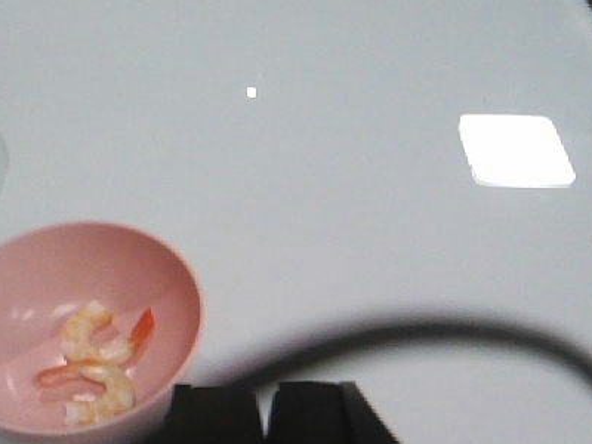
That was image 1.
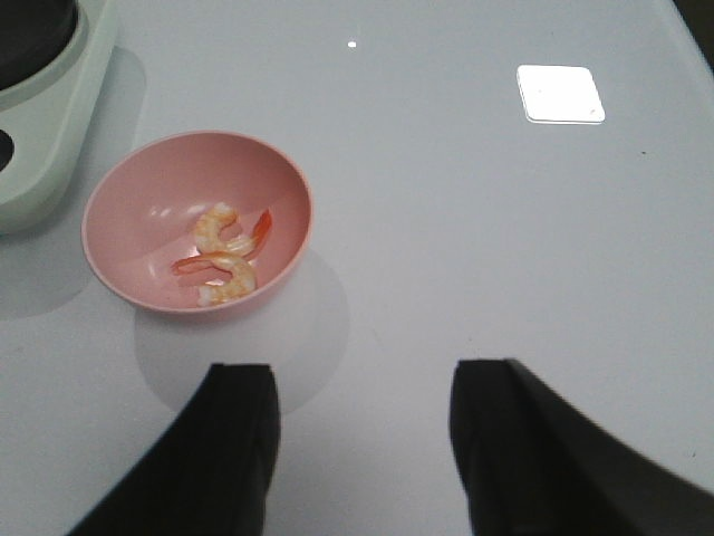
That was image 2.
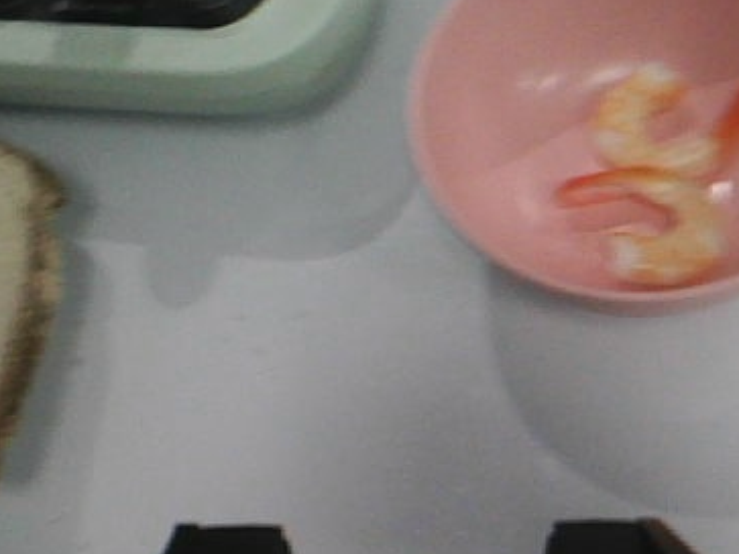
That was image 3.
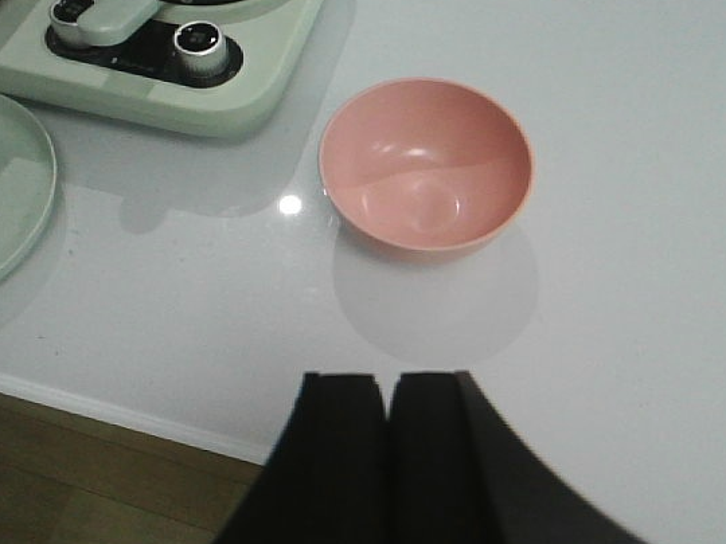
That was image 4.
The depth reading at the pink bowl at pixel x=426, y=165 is 46 cm.
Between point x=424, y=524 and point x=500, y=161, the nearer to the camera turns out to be point x=424, y=524.
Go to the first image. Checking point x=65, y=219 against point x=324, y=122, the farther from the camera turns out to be point x=324, y=122.
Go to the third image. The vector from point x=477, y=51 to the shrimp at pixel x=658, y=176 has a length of 7 cm.
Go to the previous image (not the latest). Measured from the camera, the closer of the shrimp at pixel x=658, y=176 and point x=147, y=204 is the shrimp at pixel x=658, y=176.
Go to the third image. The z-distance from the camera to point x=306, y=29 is 33 cm.
